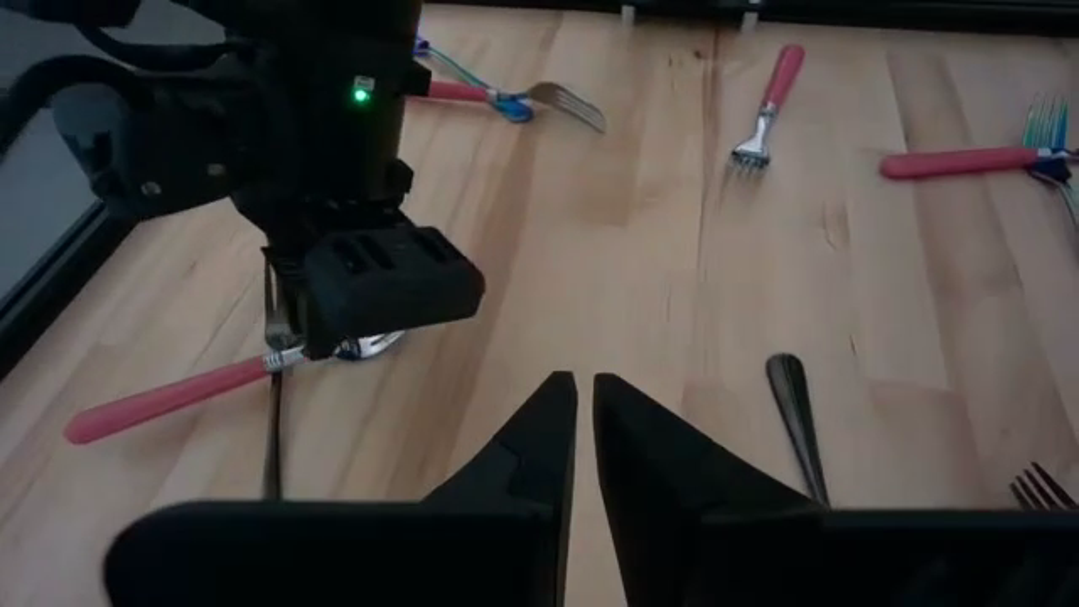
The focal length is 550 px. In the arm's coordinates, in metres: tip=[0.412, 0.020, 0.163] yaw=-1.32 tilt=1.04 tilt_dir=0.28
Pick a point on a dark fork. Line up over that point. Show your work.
Dark fork: at (1039, 494)
Going straight down, the gripper lands at: (587, 593)
Gap right in the image ≈ 0.204 m
Gap up in the image ≈ 0.036 m
Image right, in the arm's axes = (cos(yaw), sin(yaw)) = (cos(-1.32), sin(-1.32)) = (0.248, -0.969)
Image up, in the arm's axes = (-sin(yaw), cos(yaw)) = (0.969, 0.248)
Move = gap right * image right + gap up * image up = 0.204 * (0.248, -0.969) + 0.036 * (0.969, 0.248) = (0.085, -0.189) m
New position = tip + move = (0.412, 0.020) + (0.085, -0.189) = (0.497, -0.169) m
Length of the move = sqrt(0.085^2 + (-0.189)^2) = 0.207 m
Lined up before moving (within 0.02 m)? 0.207 >= 0.02, so no
